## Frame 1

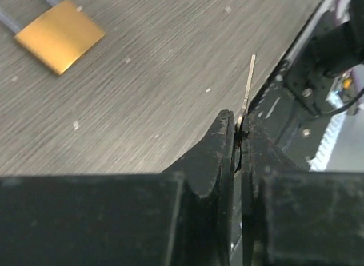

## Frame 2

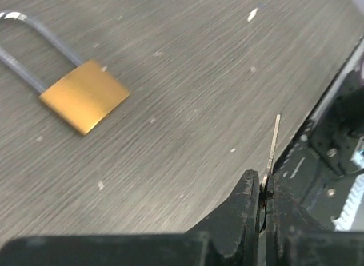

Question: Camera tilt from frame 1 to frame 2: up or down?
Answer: Up

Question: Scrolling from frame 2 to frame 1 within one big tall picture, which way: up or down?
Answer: Down

